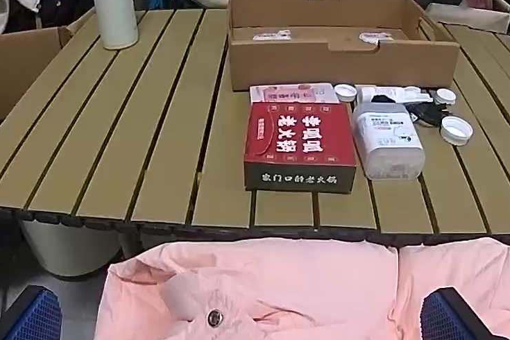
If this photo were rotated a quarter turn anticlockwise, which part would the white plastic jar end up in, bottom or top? Top
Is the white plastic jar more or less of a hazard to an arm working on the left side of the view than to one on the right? Less
